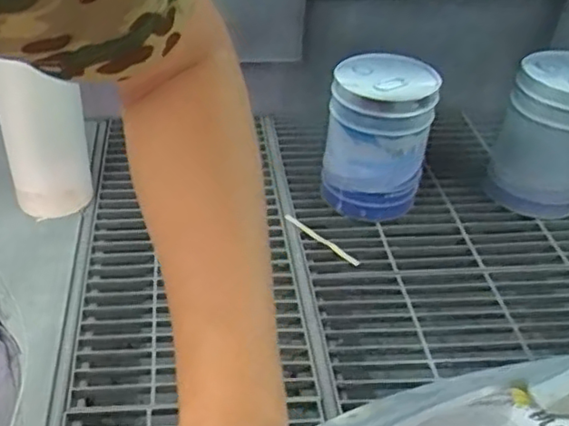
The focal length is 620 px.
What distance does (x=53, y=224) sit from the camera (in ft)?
5.217

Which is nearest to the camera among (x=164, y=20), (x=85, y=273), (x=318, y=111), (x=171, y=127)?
(x=164, y=20)

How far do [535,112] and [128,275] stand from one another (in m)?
1.098

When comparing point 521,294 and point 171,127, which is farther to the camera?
point 521,294

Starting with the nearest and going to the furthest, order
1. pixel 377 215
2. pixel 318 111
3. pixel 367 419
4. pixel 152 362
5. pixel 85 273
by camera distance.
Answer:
1. pixel 367 419
2. pixel 152 362
3. pixel 85 273
4. pixel 377 215
5. pixel 318 111

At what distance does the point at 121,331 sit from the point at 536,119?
1158 mm

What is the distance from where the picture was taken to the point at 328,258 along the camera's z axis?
1633 mm

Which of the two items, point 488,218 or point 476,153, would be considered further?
point 476,153

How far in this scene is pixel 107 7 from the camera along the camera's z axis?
288 millimetres

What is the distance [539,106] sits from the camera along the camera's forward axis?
5.337 feet

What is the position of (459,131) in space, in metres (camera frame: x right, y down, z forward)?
(0.569, -0.269, 2.142)

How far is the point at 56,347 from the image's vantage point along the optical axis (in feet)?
4.372

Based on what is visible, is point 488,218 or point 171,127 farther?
point 488,218

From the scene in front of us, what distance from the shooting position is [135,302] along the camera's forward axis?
4.807ft

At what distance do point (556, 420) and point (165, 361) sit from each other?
3.232 ft

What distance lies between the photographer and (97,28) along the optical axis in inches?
11.49

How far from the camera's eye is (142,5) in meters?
0.300

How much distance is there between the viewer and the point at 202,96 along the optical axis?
0.361 metres

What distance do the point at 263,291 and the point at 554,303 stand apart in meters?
1.433

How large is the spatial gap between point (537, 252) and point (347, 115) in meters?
0.619

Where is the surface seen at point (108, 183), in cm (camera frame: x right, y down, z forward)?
(-49.3, -8.3, 169.2)

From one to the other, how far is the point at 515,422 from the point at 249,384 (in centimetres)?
23.6

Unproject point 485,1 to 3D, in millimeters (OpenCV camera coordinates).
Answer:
(589, -629, 1931)
